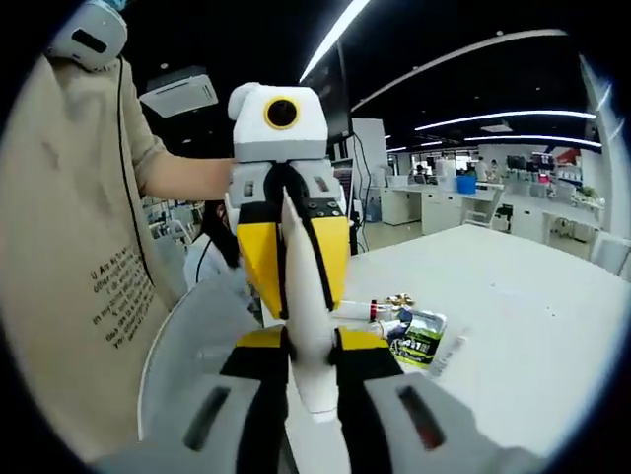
Operator: Camera-to-spot at (211, 98) range? Tell me briefly.
Robot: Looks like 2.2 m.
Operator: How far apart, point to point, are the spot at (211, 98) and the spot at (382, 129)? Tell me briefly.
Robot: approx 3.9 m
Operator: Depth reading at the spot at (413, 186)? Answer in a sentence.
Robot: The camera is 3.5 m from the spot at (413, 186).
Operator: depth from camera for the spot at (192, 263)
Answer in a sentence.
Robot: It's about 0.6 m away.
Operator: Depth to the spot at (382, 129), please. Tell me briefly.
Robot: Estimated at 4.4 m.
Operator: Which one is more in the foreground, the spot at (281, 251) or the spot at (382, 206)? Answer in a sentence.
Robot: The spot at (281, 251) is nearer the lens.
Operator: Distance of the spot at (290, 170) from camera < 0.12 m? (Y/N)
Robot: N.
